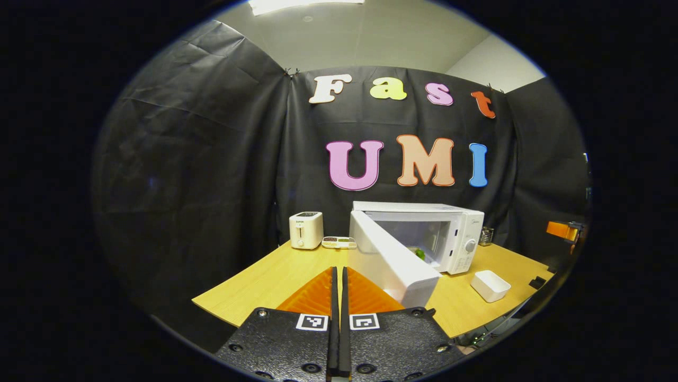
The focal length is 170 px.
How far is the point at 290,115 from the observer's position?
0.969 metres

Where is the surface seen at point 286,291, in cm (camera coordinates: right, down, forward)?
(-13.6, 29.3, 36.8)

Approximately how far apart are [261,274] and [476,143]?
1.271 meters

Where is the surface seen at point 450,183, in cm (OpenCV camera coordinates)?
(61.0, -6.1, 77.3)

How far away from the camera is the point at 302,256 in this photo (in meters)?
0.630

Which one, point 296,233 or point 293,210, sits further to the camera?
point 293,210

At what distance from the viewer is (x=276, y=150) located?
0.910 m

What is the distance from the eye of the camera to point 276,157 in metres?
0.917

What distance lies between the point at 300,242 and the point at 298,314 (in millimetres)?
669

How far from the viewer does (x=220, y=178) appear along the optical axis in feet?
1.791

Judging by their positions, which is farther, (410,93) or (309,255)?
(410,93)

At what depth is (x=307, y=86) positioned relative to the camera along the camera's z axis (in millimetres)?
974

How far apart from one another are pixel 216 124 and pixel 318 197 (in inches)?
26.36

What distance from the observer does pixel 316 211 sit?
93.9 cm

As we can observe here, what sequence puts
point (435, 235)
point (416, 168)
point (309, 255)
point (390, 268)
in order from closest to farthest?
1. point (390, 268)
2. point (435, 235)
3. point (309, 255)
4. point (416, 168)

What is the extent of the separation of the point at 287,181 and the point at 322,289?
889 millimetres

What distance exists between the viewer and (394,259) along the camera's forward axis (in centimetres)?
13.6

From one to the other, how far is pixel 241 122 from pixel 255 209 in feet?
1.554

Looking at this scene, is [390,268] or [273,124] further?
[273,124]

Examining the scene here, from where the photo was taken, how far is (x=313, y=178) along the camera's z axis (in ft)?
3.070

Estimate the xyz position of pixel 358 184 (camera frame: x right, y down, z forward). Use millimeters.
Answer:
(110, -53, 883)

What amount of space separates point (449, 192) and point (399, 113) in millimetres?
579

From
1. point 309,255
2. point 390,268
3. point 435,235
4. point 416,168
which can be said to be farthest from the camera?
point 416,168
